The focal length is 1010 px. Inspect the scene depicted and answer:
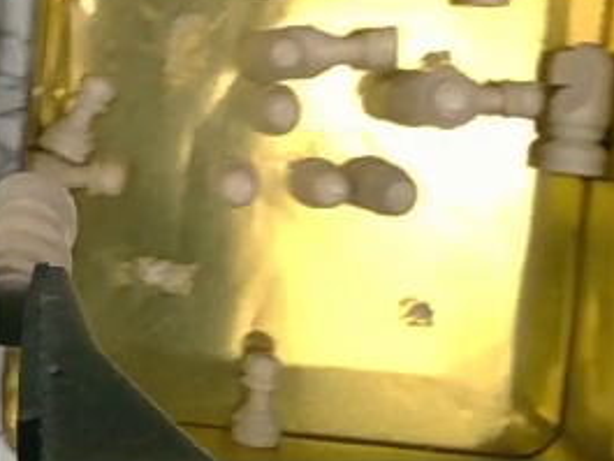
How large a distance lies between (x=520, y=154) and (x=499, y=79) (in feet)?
0.078

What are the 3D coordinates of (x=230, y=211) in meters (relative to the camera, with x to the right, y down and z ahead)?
(-0.025, -0.006, 0.323)

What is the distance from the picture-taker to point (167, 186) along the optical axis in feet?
1.046

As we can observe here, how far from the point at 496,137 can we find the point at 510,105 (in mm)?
15

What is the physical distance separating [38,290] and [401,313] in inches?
8.70

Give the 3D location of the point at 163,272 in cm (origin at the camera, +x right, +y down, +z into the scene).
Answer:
(-4.6, 1.3, 32.1)

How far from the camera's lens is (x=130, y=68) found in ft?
1.022

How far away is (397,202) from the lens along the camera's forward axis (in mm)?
304

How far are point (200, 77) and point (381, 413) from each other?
12.1 centimetres

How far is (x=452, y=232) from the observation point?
0.334m

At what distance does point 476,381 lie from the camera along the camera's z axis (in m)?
0.341

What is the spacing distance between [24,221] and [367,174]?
0.158 meters

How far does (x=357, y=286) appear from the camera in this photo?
0.332 m

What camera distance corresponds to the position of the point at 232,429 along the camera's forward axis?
32.3 centimetres

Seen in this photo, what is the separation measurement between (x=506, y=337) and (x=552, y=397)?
0.023 meters

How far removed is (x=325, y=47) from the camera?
0.302 metres

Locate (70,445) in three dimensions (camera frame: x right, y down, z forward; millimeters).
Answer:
(-19, 17, 79)

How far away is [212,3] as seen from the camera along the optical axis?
313 millimetres
